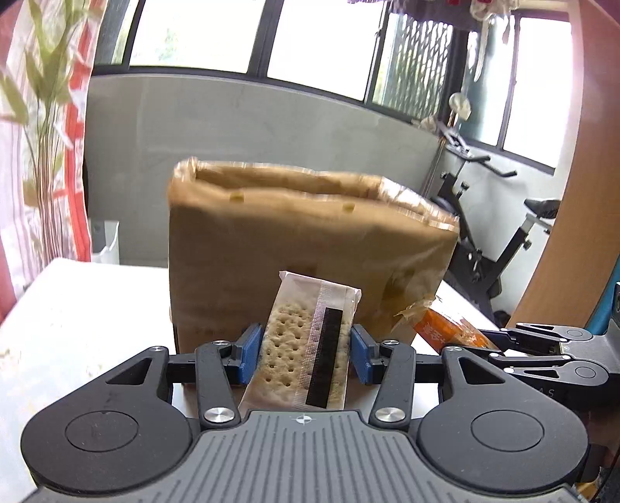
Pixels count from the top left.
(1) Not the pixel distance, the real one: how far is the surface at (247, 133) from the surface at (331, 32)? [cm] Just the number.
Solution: 87.1
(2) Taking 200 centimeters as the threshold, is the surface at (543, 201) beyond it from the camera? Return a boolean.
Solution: False
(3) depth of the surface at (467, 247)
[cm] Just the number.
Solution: 126.1
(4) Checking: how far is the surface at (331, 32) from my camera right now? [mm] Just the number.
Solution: 1346
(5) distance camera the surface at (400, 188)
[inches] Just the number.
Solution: 15.6
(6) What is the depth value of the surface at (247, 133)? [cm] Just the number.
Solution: 135.9
